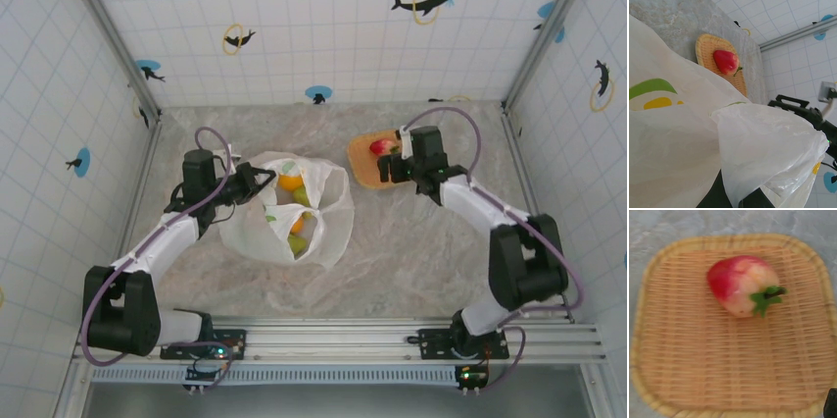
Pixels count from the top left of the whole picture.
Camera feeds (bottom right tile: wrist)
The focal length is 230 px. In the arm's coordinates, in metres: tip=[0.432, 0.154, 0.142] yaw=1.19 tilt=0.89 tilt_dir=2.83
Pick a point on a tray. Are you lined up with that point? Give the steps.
Tray: at (692, 382)
Spot straight below the gripper: (722, 414)
Gap right in the image: about -0.027 m
Gap up in the image: about 0.028 m
Image right, in the arm's axes = (cos(yaw), sin(yaw)) = (cos(1.19), sin(1.19)) = (0.372, 0.928)
Image up, in the arm's axes = (-sin(yaw), cos(yaw)) = (-0.928, 0.372)
Move = gap right * image right + gap up * image up = -0.027 * (0.372, 0.928) + 0.028 * (-0.928, 0.372) = (-0.036, -0.015) m
Goal = tip + move = (0.432, 0.154) + (-0.036, -0.015) = (0.396, 0.139) m
Length of the move = sqrt((-0.036)^2 + (-0.015)^2) = 0.039 m
Lined up (within 0.02 m)? 0.039 >= 0.02, so no
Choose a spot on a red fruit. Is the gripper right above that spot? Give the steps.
Red fruit: at (743, 285)
Spot straight below the gripper: (722, 414)
Gap right in the image: about 0.022 m
Gap up in the image: about 0.104 m
Image right, in the arm's axes = (cos(yaw), sin(yaw)) = (cos(1.19), sin(1.19)) = (0.372, 0.928)
Image up, in the arm's axes = (-sin(yaw), cos(yaw)) = (-0.928, 0.372)
Move = gap right * image right + gap up * image up = 0.022 * (0.372, 0.928) + 0.104 * (-0.928, 0.372) = (-0.088, 0.059) m
Goal = tip + move = (0.432, 0.154) + (-0.088, 0.059) = (0.344, 0.213) m
Length of the move = sqrt((-0.088)^2 + 0.059^2) = 0.106 m
Lined up (within 0.02 m)? 0.106 >= 0.02, so no
